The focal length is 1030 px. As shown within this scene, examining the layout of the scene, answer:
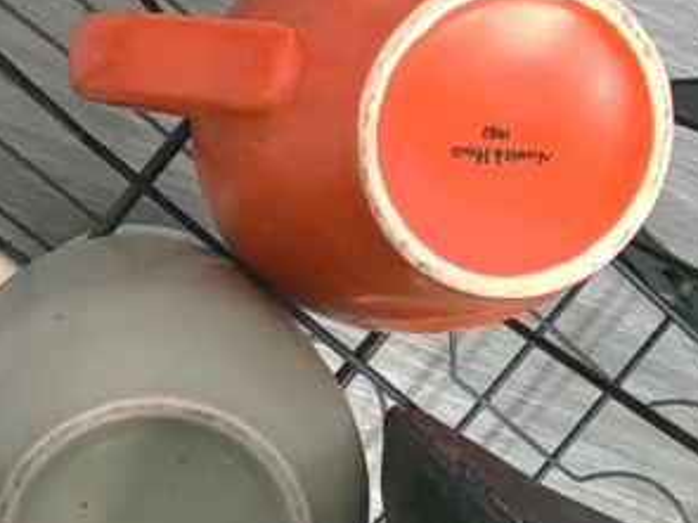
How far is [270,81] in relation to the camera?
0.129 meters

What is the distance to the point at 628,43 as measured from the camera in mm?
127

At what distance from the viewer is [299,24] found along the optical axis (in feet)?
0.439

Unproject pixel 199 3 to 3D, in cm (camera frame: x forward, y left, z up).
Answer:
(33.8, 5.0, 8.5)

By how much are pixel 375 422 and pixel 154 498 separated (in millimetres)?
256

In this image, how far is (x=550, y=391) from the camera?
387mm

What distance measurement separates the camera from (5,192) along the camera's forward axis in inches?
13.26

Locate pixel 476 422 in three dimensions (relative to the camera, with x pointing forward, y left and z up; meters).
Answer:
(0.382, -0.044, -0.059)

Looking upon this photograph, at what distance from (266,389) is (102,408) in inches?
0.83

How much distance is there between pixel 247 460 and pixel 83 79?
0.059 metres

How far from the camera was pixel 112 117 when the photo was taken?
1.099 ft

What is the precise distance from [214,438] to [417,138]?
0.043 m

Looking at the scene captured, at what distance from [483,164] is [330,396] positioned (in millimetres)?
36

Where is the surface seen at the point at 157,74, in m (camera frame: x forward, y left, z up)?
(0.136, 0.026, 0.025)

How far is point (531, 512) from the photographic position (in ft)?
0.340

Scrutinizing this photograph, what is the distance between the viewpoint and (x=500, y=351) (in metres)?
0.379

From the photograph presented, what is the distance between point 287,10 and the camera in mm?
138
